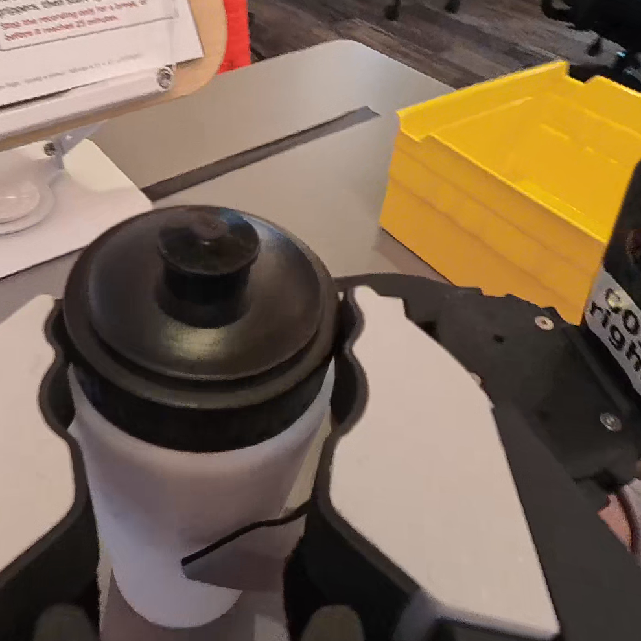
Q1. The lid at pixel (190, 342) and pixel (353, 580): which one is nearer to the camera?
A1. The nearer one is pixel (353, 580).

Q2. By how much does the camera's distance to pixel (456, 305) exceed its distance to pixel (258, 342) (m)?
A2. By about 0.104 metres.

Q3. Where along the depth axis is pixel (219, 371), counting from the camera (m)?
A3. The camera is 0.099 metres from pixel (219, 371).

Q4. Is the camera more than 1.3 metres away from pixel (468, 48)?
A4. Yes.

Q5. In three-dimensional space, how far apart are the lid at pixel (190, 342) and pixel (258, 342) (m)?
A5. Approximately 0.014 metres.

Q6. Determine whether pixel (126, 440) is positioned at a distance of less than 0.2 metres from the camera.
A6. Yes.

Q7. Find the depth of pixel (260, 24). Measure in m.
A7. 2.536 metres, roughly.

